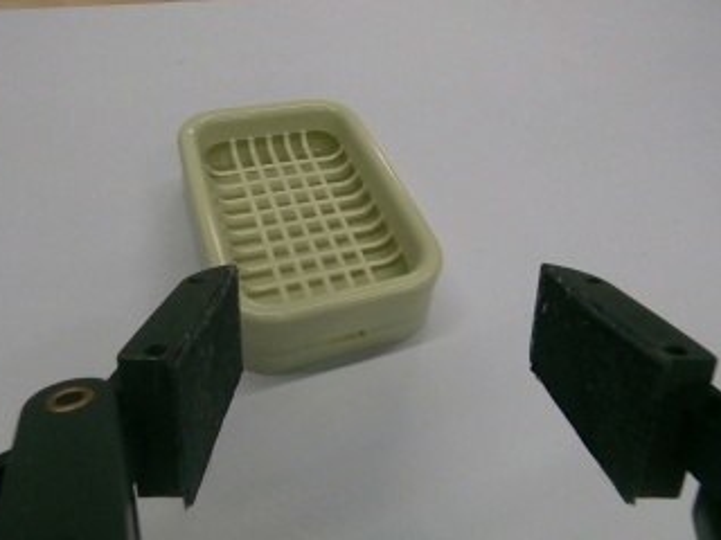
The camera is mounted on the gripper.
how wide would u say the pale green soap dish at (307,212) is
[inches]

3.2 in.

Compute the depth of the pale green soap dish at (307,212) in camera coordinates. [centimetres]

21.4 cm.

